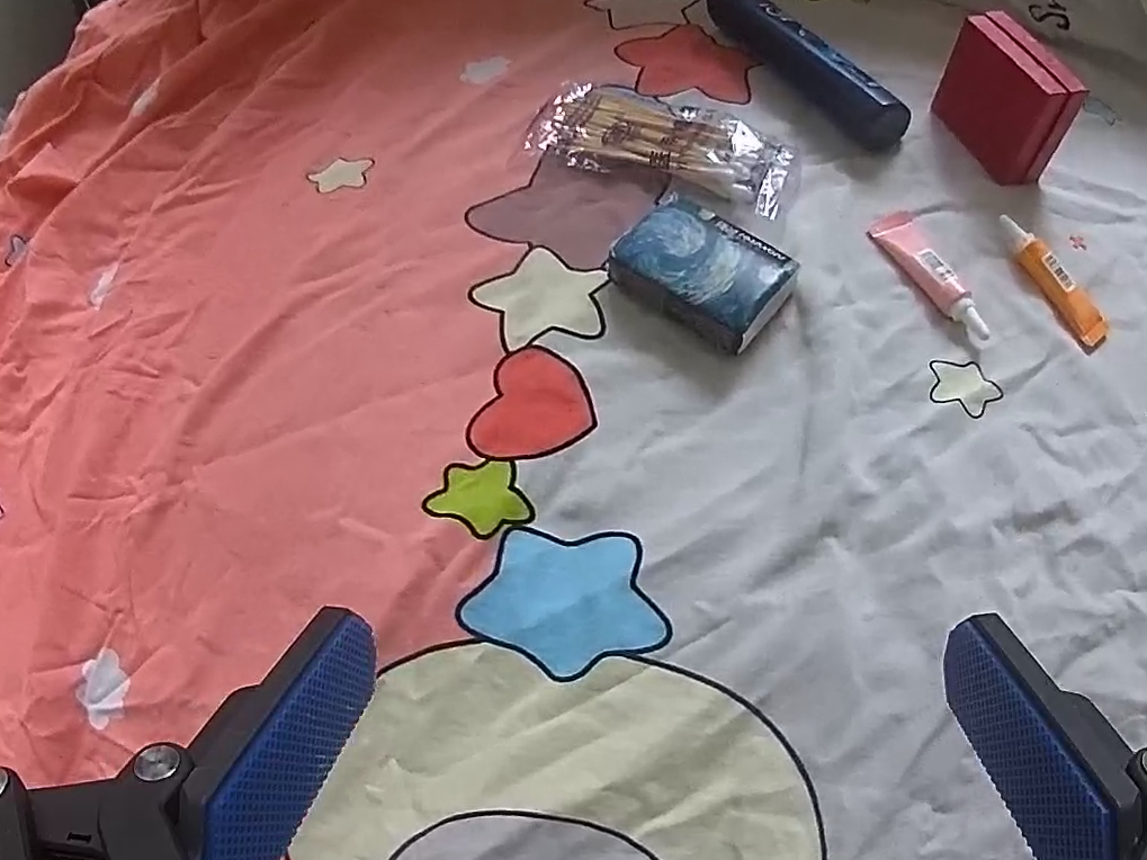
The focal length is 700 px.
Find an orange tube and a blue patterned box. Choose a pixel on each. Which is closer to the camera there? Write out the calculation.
Orange tube: at (1032, 256), depth ≈ 29.0 cm
Blue patterned box: at (682, 260), depth ≈ 26.3 cm
Comparison: 26.3 < 29.0
Closer to the camera: blue patterned box
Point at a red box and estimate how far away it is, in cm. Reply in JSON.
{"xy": [1007, 98], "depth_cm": 29.1}
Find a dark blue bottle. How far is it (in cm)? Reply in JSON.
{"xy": [800, 57], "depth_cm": 32.1}
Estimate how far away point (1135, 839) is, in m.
0.056
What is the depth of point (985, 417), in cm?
26.4
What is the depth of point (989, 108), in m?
0.306
